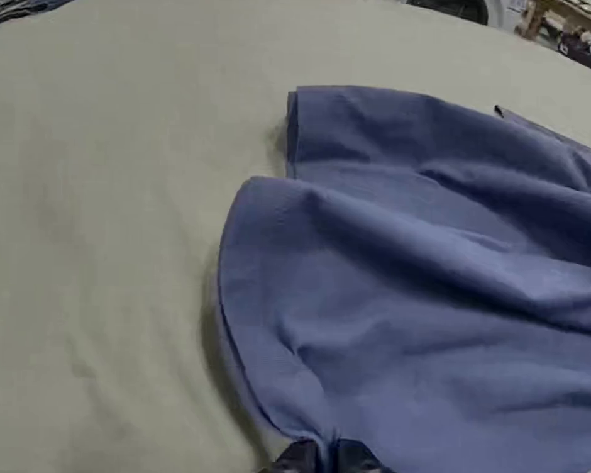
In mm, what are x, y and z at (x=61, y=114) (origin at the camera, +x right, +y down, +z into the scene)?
(-196, -108, 254)

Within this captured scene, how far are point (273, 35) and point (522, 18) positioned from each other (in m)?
1.423

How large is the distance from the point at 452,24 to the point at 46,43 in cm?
76.4

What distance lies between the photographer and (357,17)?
0.525 meters

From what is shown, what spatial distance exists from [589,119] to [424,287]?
0.500m

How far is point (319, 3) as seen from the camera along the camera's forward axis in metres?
0.574

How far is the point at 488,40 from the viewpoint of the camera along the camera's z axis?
0.621 m

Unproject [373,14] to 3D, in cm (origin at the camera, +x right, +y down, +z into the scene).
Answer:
(13.0, -40.3, 56.2)

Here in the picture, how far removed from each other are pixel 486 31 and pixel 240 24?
641 mm

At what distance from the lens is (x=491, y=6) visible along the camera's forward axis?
1.114 meters

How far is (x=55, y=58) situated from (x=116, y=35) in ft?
0.284

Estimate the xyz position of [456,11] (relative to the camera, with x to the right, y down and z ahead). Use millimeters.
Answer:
(617, -935, 1184)

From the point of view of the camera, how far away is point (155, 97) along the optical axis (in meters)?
0.273

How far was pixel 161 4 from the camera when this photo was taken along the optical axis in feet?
1.690

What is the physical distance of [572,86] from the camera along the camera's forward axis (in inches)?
21.26

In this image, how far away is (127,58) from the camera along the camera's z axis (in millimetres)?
332

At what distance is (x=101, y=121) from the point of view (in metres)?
0.249
